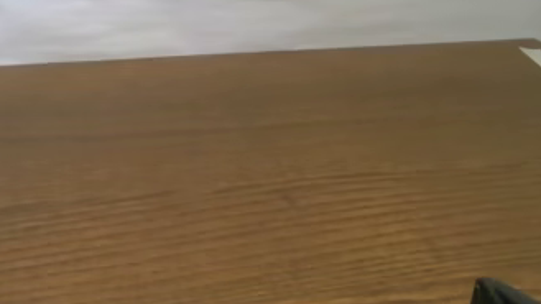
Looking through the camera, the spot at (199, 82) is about 0.57 meters away.
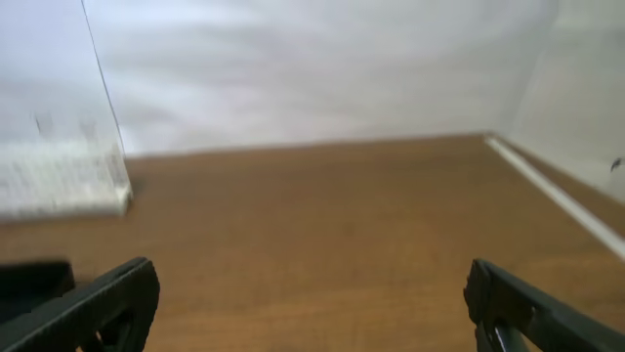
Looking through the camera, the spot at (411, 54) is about 0.61 meters away.
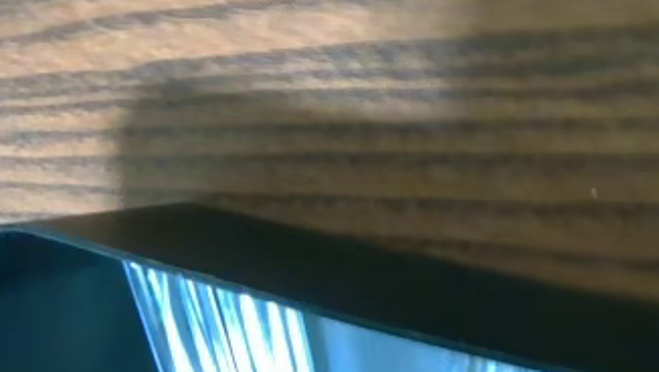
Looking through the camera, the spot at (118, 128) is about 0.17 meters away.
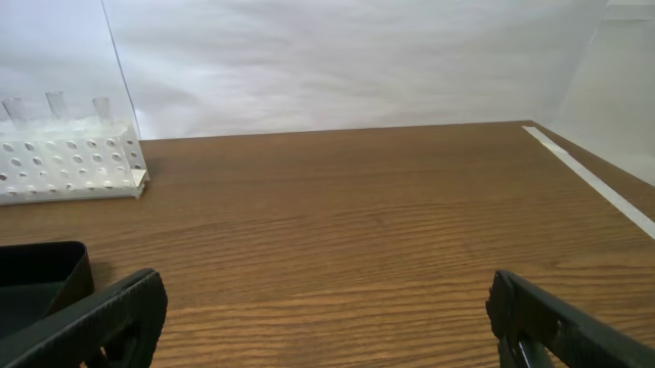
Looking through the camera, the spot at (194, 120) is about 0.59 meters away.
